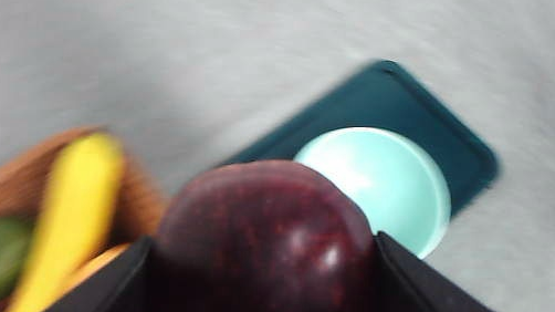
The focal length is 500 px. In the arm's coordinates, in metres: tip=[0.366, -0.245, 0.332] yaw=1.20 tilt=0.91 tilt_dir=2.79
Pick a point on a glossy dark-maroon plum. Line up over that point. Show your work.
Glossy dark-maroon plum: at (263, 270)
Going straight down, the gripper lands at: (270, 248)
Gap right in the image: about -0.001 m
Gap up in the image: about -0.010 m
Image right, in the arm's axes = (cos(yaw), sin(yaw)) = (cos(1.20), sin(1.20)) = (0.362, 0.932)
Image up, in the arm's axes = (-sin(yaw), cos(yaw)) = (-0.932, 0.362)
Move = gap right * image right + gap up * image up = -0.001 * (0.362, 0.932) + (-0.010) * (-0.932, 0.362) = (0.009, -0.005) m
Target = tip + move = (0.366, -0.245) + (0.009, -0.005) = (0.375, -0.250) m
Length of the move = sqrt(0.009^2 + (-0.005)^2) = 0.010 m
Lined up before the move (within 0.02 m)? 0.010 < 0.02, so yes
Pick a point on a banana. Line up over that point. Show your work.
Banana: at (84, 179)
Going straight down, the gripper lands at: (270, 248)
Gap right in the image: about -0.136 m
Gap up in the image: about 0.120 m
Image right, in the arm's axes = (cos(yaw), sin(yaw)) = (cos(1.20), sin(1.20)) = (0.362, 0.932)
Image up, in the arm's axes = (-sin(yaw), cos(yaw)) = (-0.932, 0.362)
Move = gap right * image right + gap up * image up = -0.136 * (0.362, 0.932) + 0.120 * (-0.932, 0.362) = (-0.161, -0.083) m
Target = tip + move = (0.366, -0.245) + (-0.161, -0.083) = (0.205, -0.328) m
Length of the move = sqrt((-0.161)^2 + (-0.083)^2) = 0.181 m
Lined up before the move (within 0.02 m)? 0.181 >= 0.02, so no
